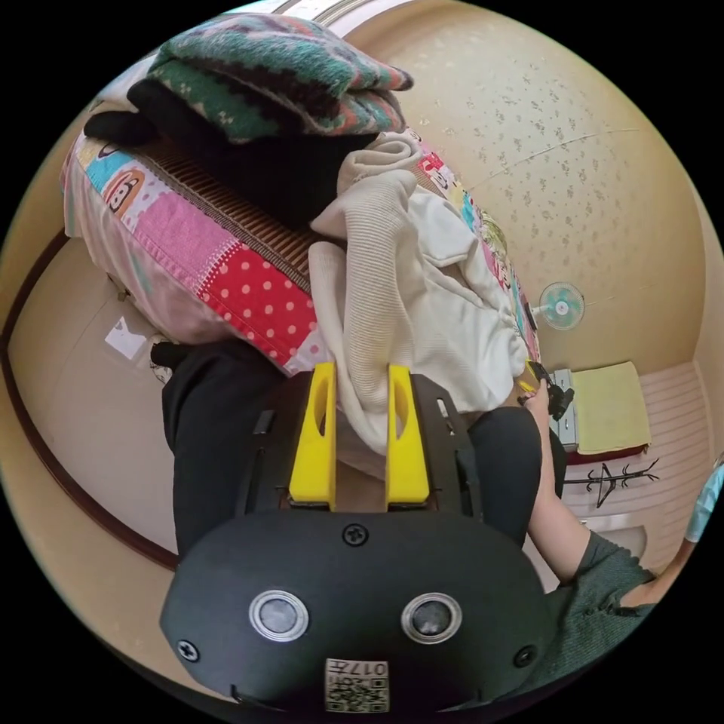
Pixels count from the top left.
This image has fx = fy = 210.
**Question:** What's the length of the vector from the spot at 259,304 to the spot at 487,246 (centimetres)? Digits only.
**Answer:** 134.9

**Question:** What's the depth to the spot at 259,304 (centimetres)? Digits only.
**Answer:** 19.4

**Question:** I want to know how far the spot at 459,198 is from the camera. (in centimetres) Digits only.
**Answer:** 87.6

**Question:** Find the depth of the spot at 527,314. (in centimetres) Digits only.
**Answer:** 137.7

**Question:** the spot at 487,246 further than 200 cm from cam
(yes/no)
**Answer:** No.

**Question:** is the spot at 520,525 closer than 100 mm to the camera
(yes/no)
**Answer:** No.

